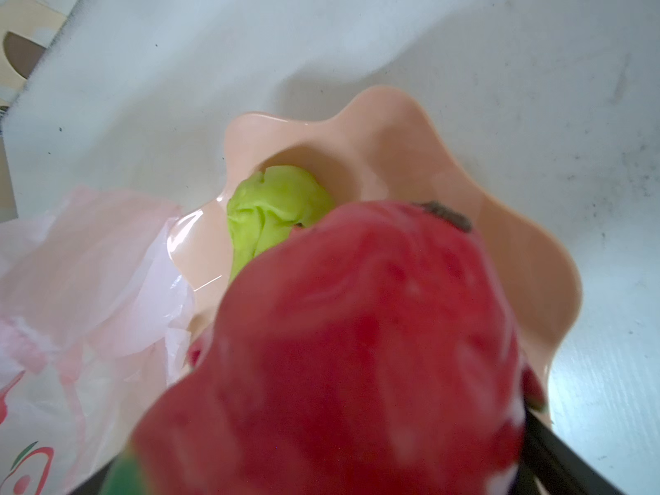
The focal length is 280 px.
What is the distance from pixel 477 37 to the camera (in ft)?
0.520

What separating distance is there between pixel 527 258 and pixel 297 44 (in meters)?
0.219

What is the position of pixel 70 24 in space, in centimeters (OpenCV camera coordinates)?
(-35.5, -28.6, 39.8)

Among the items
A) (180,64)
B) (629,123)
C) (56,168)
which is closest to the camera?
(629,123)

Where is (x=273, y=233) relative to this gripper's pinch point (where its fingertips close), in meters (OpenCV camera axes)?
(-0.033, -0.055, 0.047)

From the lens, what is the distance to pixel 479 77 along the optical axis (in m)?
0.159

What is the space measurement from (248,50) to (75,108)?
0.325m

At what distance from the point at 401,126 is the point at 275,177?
0.232 ft

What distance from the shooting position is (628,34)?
0.126 m

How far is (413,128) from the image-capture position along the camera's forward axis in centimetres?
12.5

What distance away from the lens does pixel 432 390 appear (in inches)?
2.35

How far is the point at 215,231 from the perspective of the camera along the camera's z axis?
19.5 centimetres

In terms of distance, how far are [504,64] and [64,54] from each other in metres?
0.563

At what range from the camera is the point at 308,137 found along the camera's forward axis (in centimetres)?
16.1

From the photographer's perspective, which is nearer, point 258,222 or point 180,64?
point 258,222

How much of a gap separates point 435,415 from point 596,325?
147 millimetres

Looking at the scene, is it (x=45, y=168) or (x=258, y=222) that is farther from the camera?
(x=45, y=168)

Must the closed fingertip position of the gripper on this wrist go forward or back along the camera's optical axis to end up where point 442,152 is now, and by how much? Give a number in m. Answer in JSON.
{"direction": "forward", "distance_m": 0.028}

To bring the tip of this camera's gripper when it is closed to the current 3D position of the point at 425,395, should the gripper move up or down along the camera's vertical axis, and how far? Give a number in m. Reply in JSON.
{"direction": "up", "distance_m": 0.019}

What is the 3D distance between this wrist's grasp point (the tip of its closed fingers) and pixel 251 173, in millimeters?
140

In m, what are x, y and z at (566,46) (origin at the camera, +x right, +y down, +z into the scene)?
(0.127, -0.101, 0.138)

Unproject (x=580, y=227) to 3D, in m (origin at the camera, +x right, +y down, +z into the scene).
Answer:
(0.135, -0.010, 0.141)

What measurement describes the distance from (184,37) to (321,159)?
9.42 inches

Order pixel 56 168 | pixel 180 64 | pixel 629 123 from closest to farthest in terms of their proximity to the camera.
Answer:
pixel 629 123, pixel 180 64, pixel 56 168

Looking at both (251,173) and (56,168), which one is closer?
(251,173)

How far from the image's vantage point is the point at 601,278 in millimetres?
139

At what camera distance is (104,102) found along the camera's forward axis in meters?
0.366
